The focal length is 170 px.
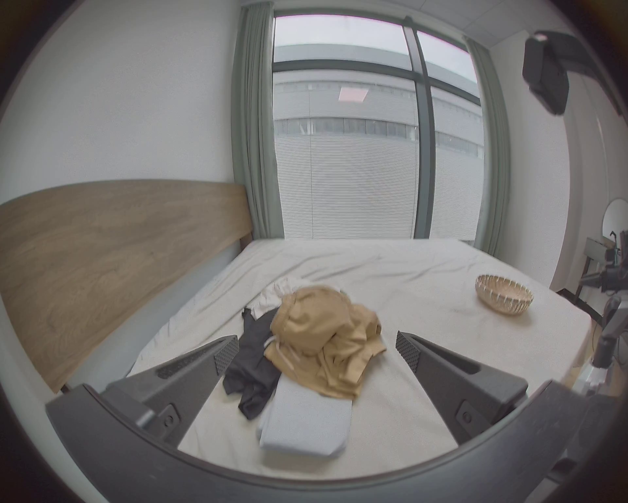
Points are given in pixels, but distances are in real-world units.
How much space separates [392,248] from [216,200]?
3.937 feet

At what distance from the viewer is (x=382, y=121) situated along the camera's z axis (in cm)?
123.8

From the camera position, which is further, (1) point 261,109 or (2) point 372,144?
(2) point 372,144

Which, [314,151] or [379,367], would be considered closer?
[379,367]

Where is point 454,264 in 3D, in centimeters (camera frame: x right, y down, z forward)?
(87.1, 8.0, 85.9)

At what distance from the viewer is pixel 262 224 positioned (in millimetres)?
1397

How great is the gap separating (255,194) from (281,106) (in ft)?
2.835

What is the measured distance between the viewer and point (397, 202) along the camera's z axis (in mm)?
1470

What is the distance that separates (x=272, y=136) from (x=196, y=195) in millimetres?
816

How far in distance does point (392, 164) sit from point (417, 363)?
169.0 centimetres

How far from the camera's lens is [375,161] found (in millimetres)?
1359

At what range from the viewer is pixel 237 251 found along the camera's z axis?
1.305 m

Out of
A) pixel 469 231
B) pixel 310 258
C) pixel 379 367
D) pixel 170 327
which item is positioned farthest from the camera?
pixel 469 231

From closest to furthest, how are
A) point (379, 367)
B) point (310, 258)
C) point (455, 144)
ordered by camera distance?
point (379, 367), point (310, 258), point (455, 144)

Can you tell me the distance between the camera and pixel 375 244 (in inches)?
49.85

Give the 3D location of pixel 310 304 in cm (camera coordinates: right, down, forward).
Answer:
(-0.6, 11.5, 36.1)

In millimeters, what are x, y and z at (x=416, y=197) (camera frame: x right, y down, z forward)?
(1003, -524, 1453)

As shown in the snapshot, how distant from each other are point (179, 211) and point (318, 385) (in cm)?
77.7

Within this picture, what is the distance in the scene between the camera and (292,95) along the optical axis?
1.179 metres

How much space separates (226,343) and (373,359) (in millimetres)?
422

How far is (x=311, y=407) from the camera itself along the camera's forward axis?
0.250m

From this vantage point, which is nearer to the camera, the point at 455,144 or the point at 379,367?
the point at 379,367

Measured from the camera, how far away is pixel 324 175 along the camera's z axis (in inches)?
55.34
